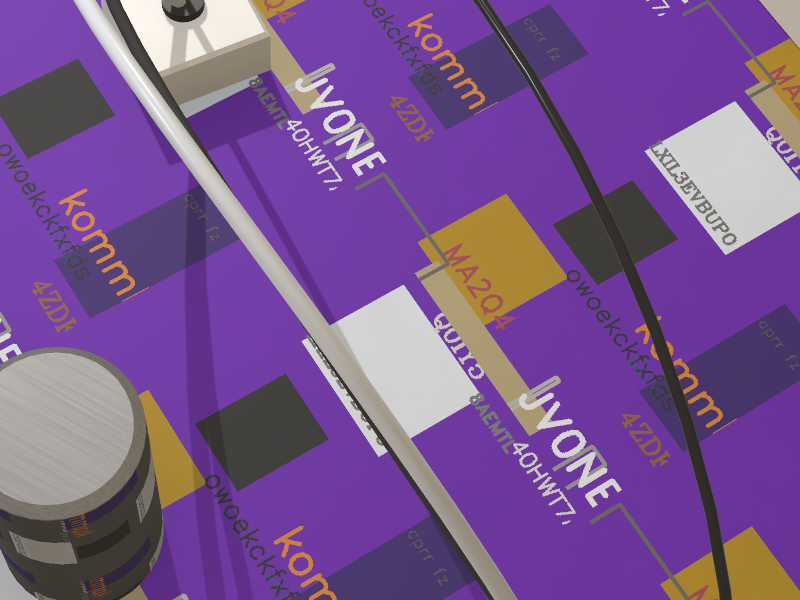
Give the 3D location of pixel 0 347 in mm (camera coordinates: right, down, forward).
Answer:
(-173, 21, 803)

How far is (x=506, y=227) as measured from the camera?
0.84 m

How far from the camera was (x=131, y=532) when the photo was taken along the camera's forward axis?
2.295ft

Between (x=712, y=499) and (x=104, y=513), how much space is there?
0.23 metres

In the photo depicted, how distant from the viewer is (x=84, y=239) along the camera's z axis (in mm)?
827

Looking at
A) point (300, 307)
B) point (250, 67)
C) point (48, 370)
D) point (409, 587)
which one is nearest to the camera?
point (300, 307)

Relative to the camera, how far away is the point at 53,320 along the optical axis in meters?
0.81

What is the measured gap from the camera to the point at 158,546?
755 mm

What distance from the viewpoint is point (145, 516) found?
0.71 m

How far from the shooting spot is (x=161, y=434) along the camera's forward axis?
79.0 cm

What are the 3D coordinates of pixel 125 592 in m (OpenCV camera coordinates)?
(-0.111, 0.118, 0.751)

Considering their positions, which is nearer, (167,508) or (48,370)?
(48,370)

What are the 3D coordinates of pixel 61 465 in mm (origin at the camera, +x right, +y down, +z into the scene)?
(-119, 58, 653)

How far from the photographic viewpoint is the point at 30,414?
0.66 metres

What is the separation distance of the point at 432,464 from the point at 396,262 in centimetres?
9.7

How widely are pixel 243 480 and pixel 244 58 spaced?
0.648 ft

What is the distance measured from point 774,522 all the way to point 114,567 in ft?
0.92

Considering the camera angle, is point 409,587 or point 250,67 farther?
point 250,67

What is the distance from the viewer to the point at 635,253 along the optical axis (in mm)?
840

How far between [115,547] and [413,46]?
11.91 inches

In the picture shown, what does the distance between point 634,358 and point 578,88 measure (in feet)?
0.46

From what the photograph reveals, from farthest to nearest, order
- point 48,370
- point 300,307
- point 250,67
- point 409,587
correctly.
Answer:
point 250,67, point 409,587, point 48,370, point 300,307
